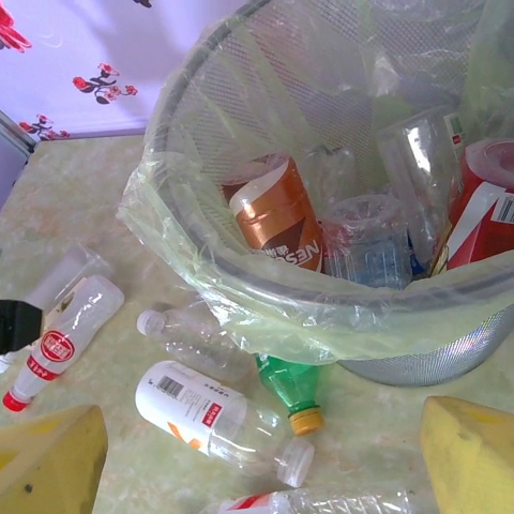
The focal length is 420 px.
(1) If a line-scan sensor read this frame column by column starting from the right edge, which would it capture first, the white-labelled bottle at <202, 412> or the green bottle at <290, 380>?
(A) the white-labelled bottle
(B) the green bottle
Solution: (B) the green bottle
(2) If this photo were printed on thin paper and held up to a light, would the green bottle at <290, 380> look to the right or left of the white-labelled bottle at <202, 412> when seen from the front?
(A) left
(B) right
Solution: (B) right
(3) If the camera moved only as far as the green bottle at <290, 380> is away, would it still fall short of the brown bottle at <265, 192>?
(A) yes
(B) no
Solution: (B) no
